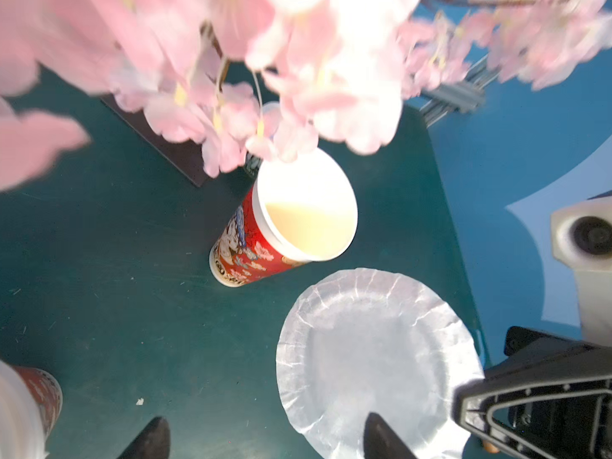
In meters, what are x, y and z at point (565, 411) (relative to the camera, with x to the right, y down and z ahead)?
(0.126, 0.084, 0.150)

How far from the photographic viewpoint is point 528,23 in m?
0.266

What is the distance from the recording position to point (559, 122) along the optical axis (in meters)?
0.552

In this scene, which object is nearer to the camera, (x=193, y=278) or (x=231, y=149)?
(x=231, y=149)

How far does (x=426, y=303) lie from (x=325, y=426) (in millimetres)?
89

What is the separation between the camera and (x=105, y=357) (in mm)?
233

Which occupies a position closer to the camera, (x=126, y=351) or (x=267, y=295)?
(x=126, y=351)

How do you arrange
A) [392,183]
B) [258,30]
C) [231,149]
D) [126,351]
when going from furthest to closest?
[392,183]
[126,351]
[231,149]
[258,30]

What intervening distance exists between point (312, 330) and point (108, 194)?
0.252m

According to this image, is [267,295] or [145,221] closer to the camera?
[145,221]

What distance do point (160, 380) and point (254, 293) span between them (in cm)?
13.3

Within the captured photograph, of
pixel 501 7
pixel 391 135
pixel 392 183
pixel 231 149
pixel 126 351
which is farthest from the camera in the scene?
pixel 392 183

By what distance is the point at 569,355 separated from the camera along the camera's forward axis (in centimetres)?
16.1

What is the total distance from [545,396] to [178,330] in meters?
0.282

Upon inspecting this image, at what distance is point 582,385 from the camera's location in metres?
0.148

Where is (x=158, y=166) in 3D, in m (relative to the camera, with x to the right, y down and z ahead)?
(-0.173, -0.068, 0.314)

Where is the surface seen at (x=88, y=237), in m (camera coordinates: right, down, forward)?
(-0.216, 0.007, 0.253)

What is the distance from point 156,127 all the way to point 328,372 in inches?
6.20

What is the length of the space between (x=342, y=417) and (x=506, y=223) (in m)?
0.569

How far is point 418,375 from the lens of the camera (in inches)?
6.13

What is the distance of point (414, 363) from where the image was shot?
0.157 m

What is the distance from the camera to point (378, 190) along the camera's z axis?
53.1 cm

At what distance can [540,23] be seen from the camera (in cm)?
25.9
